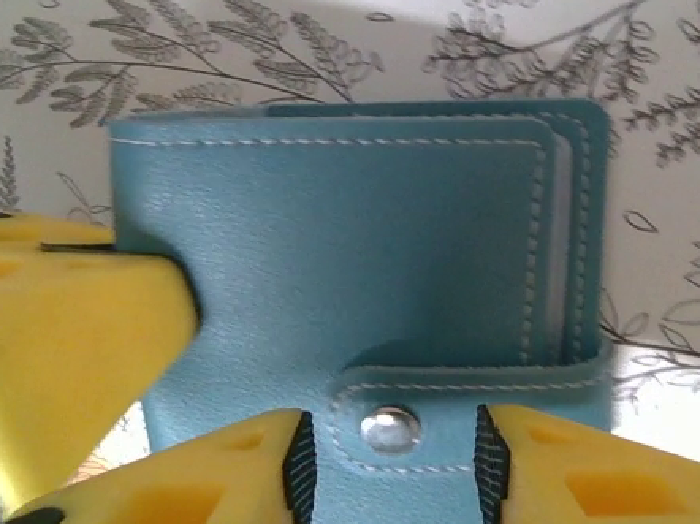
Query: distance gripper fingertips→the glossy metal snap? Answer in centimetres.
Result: 0.9 cm
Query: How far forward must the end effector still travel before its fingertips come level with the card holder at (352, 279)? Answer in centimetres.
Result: 1.8 cm
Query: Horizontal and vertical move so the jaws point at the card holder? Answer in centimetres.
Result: Left: 0.7 cm; up: 1.6 cm
